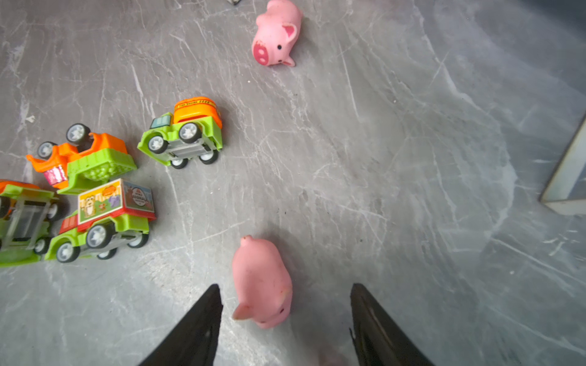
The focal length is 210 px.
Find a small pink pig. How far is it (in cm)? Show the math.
Pixel: (263, 284)
Endpoints: (234, 282), (291, 281)
Size in pixels = √((291 - 234)² + (282 - 281)²) = 57 px
Real size ≈ 3.2 cm
Depth = focal length × real size / size in pixels = 210 × 3.2 / 57 = 11.8 cm
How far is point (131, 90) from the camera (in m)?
0.17
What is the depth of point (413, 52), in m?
0.17
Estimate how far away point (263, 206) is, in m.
0.15
